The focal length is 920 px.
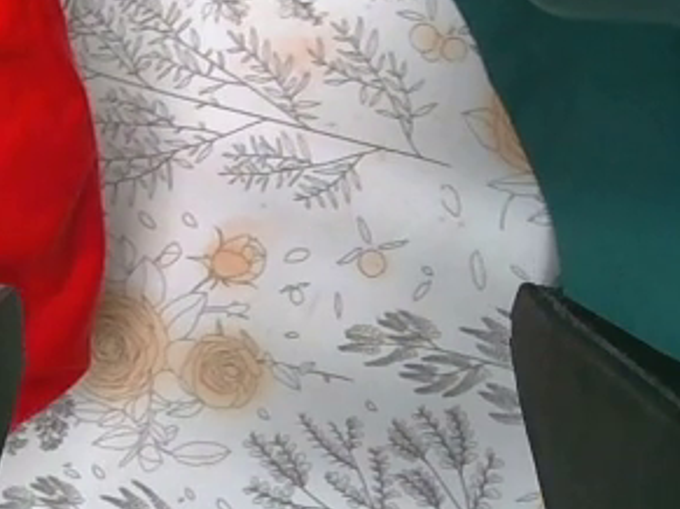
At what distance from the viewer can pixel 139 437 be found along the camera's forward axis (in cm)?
33.0

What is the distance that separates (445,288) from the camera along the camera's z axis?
1.021ft

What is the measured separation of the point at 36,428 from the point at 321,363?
0.109 metres

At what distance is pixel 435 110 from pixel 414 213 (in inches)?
1.37

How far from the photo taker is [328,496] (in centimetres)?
32.4

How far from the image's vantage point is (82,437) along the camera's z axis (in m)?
0.332

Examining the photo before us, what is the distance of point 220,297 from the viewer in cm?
32.1

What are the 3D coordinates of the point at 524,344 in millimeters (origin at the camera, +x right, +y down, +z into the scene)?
(29, 14, 150)

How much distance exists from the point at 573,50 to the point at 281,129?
98 millimetres

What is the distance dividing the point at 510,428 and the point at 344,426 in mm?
55

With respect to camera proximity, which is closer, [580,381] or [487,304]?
[580,381]

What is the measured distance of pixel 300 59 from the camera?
1.012ft

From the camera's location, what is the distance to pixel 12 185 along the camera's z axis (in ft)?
0.754

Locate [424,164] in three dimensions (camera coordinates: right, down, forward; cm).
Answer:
(2.8, -3.0, 30.7)

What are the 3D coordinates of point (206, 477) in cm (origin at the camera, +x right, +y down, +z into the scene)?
(-4.8, 7.9, 32.9)

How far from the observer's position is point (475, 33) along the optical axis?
300mm

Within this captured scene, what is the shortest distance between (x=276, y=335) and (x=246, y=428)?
0.035m

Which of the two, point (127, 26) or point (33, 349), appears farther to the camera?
point (127, 26)

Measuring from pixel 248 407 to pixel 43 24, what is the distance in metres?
0.156

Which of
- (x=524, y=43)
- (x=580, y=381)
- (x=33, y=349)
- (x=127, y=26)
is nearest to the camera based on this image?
(x=580, y=381)

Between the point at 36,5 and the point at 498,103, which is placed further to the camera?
the point at 498,103

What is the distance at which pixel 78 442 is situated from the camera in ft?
1.092

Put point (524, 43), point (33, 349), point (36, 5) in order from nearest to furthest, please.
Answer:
point (36, 5), point (33, 349), point (524, 43)
